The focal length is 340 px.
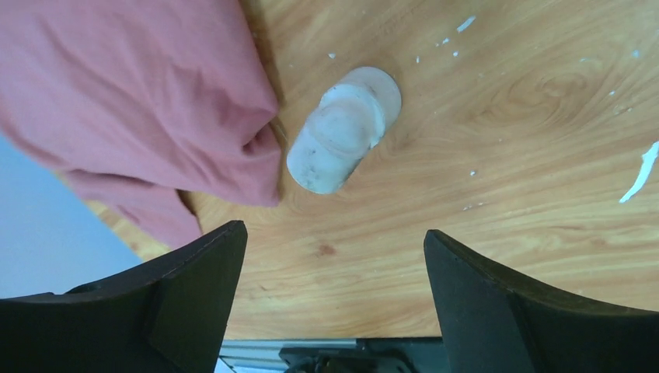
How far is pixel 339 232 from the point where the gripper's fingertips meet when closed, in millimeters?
119

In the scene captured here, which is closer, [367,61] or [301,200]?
[367,61]

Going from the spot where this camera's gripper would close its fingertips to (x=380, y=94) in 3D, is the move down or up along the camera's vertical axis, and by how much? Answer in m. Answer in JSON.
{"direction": "up", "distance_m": 0.065}

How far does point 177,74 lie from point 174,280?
0.164m

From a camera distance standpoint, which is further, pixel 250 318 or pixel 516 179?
pixel 250 318

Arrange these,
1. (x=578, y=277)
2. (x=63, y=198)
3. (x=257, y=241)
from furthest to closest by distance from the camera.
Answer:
1. (x=63, y=198)
2. (x=257, y=241)
3. (x=578, y=277)

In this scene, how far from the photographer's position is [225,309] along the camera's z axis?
125 millimetres

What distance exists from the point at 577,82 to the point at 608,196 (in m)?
0.062

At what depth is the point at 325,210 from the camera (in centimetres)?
26.0

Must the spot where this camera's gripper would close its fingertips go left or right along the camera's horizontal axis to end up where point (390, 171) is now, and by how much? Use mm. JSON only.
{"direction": "right", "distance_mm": 35}

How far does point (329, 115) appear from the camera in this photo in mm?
148

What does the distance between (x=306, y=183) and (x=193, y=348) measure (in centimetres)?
8.5

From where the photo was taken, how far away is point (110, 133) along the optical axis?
0.817ft

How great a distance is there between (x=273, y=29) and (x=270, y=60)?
0.018 m

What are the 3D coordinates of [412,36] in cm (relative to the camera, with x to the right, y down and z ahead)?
(3.7, -7.4, 16.1)

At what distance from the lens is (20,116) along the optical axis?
29.6cm

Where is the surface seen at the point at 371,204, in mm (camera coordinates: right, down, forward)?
(25, 10, 236)

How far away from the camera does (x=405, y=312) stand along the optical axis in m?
0.291

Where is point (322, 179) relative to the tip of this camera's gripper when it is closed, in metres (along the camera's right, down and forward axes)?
(-0.006, -0.023, 0.008)

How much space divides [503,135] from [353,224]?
124 mm

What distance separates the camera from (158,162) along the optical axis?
248 mm

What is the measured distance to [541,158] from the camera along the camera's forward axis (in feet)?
0.552

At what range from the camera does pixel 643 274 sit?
180 millimetres

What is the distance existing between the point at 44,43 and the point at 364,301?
1.019 ft

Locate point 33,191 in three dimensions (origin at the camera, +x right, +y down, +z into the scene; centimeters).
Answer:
(-42.3, 0.2, 46.3)

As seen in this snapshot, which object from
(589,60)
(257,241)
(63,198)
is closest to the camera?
(589,60)

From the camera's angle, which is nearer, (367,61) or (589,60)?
(589,60)
